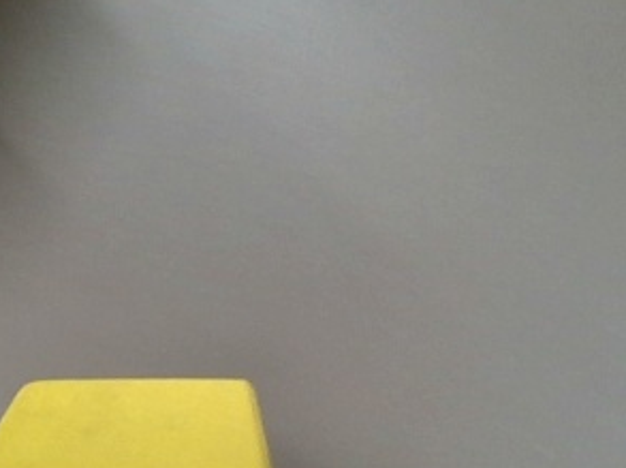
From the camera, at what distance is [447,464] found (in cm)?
44.3

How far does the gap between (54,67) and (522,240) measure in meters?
0.26

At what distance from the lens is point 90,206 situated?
1.405ft

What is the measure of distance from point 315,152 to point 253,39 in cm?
6.6

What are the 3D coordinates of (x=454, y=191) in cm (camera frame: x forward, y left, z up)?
(43.6, -7.0, 2.1)

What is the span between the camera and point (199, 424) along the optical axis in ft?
0.48

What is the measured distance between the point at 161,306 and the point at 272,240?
6.8 cm

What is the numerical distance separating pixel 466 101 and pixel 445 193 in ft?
0.15

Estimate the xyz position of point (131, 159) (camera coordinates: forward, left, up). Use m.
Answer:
(0.428, 0.095, 0.039)

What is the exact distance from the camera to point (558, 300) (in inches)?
17.36

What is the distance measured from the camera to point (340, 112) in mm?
431

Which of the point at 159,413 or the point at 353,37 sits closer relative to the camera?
the point at 159,413

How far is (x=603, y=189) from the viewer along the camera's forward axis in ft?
1.44

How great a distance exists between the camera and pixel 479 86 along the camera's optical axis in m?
0.43

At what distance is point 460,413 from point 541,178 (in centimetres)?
12.7

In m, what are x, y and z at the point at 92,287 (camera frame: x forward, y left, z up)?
(0.431, 0.117, -0.028)

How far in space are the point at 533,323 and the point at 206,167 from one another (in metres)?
0.19

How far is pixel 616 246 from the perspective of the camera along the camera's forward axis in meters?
0.44

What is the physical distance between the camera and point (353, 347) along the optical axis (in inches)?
17.25

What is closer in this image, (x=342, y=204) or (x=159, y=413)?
(x=159, y=413)

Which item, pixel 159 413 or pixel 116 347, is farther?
pixel 116 347
